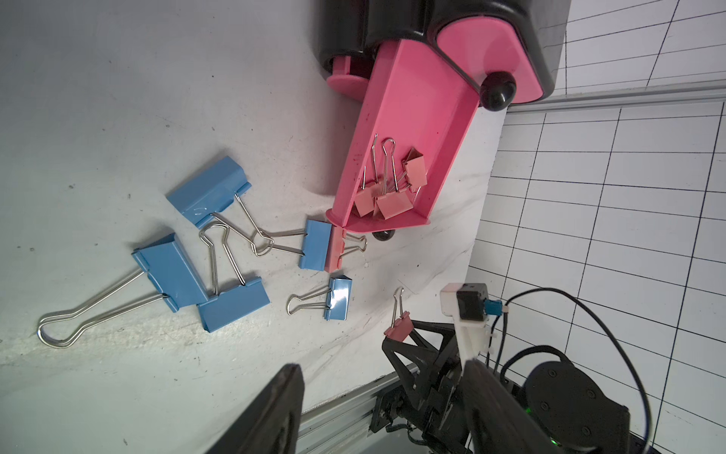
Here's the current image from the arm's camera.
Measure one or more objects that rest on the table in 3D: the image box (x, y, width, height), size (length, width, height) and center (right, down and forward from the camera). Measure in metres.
1. blue binder clip: [167, 157, 84, 72], [0.050, 0.028, 0.018], [-0.116, -0.025, 0.200] m

